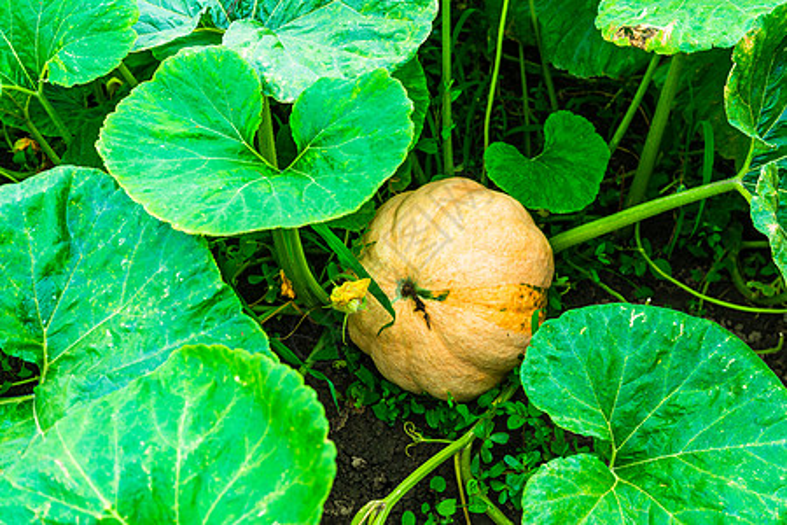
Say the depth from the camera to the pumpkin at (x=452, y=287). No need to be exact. 1.3 m.
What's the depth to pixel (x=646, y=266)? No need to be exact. 1.5 m.
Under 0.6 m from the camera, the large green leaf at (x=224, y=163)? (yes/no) No.
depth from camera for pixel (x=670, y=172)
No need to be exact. 1.5 m.
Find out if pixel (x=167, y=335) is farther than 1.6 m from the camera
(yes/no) No.
